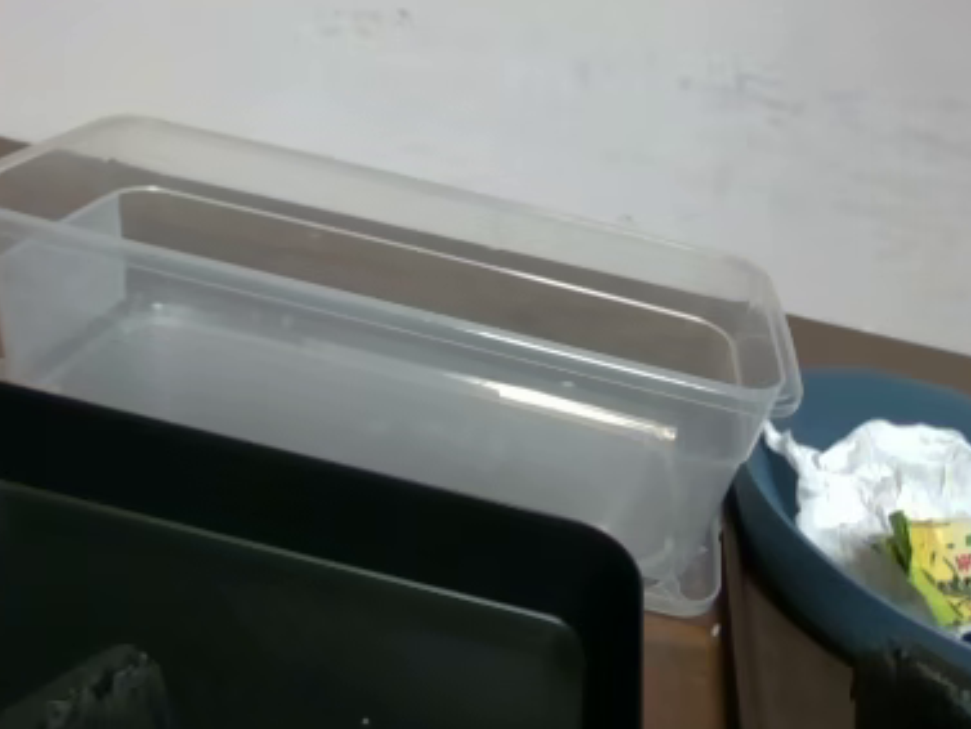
Which way should the end effector shift to line up with the black tray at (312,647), left or right? Tell me briefly.

Left, I think.

Advance the TCP 23 centimetres along its approach direction: would it remain short of the black tray? Reply YES or NO.

NO

